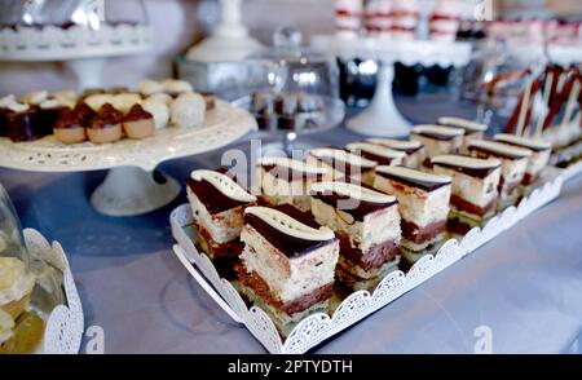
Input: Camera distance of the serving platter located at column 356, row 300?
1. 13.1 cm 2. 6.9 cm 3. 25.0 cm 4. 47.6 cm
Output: 4.
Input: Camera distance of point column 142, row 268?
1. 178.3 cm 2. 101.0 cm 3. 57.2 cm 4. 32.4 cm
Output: 3.
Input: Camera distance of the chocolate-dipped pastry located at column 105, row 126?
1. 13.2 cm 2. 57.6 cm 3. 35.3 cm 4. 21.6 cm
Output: 2.
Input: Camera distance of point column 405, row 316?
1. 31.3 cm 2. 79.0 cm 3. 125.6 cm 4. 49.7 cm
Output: 4.
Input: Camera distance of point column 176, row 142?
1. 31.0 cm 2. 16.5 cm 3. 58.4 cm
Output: 3.
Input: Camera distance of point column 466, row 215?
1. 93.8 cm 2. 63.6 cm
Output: 2.
